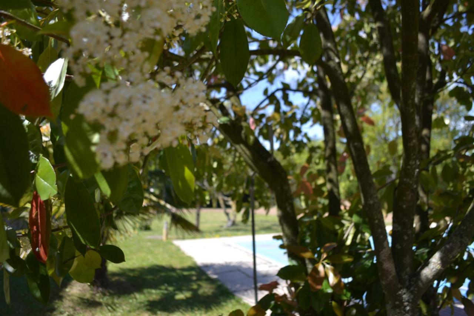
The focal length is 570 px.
Q: Does the tree trunk at (x=329, y=144) measure wider than 0.2m across? Yes or no?
A: No.
Q: How far back from the lens is the tree trunk at (x=329, y=144)?
A: Roughly 4.73m.
Q: Work out how far the tree branch at (x=358, y=160) is from the camera's viewpoint.
A: Roughly 3.74m.
